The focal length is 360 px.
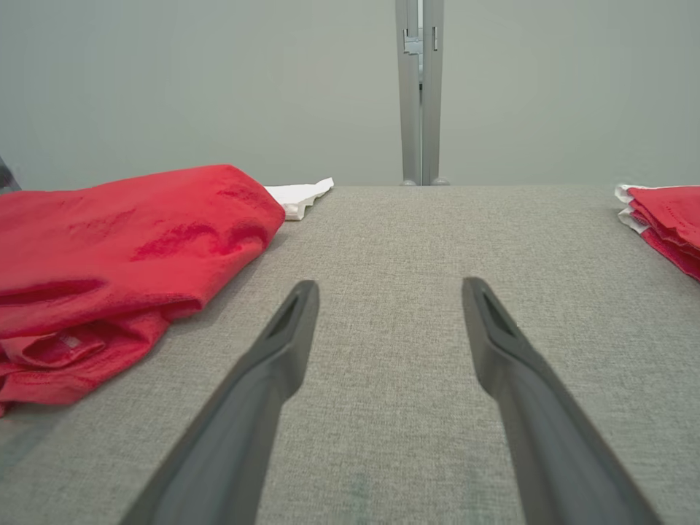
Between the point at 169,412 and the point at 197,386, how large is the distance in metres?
0.018

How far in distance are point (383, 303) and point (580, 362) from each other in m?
0.118

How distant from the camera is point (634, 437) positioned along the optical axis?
152 millimetres

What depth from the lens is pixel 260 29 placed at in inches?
24.65

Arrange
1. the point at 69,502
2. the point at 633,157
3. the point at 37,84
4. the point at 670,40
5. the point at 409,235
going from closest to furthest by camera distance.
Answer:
the point at 69,502 → the point at 409,235 → the point at 670,40 → the point at 633,157 → the point at 37,84

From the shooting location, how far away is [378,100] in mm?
655

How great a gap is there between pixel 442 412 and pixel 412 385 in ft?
0.067

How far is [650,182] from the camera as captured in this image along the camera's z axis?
0.635 meters

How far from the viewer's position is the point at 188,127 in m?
0.764

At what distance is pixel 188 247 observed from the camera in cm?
26.4

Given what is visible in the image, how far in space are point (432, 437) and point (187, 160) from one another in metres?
0.815

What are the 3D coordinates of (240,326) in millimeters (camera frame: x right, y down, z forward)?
(-70, 41, 239)

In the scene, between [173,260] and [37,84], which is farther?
[37,84]

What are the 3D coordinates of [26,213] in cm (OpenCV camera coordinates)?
(-28.7, -4.4, 33.0)

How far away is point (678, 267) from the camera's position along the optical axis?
0.236 m

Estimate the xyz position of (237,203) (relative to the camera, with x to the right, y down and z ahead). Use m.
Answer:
(-0.085, -0.045, 0.280)

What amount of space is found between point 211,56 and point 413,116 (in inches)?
15.31

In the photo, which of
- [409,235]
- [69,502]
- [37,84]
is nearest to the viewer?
[69,502]

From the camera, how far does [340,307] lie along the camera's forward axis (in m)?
0.240

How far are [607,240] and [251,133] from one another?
2.190 feet

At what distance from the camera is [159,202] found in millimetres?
279

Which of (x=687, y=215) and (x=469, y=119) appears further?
(x=469, y=119)

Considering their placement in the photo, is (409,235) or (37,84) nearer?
(409,235)
